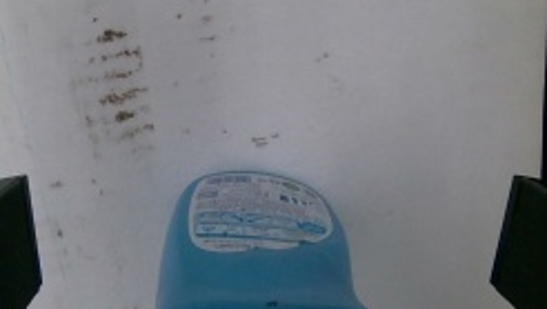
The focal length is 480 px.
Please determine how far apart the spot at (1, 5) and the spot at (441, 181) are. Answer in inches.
10.7in

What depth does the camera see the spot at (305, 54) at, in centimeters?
27.6cm

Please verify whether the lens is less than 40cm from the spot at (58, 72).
yes

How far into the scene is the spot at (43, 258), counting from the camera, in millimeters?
290mm

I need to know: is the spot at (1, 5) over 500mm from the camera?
no

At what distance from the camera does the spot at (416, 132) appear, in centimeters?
29.1cm

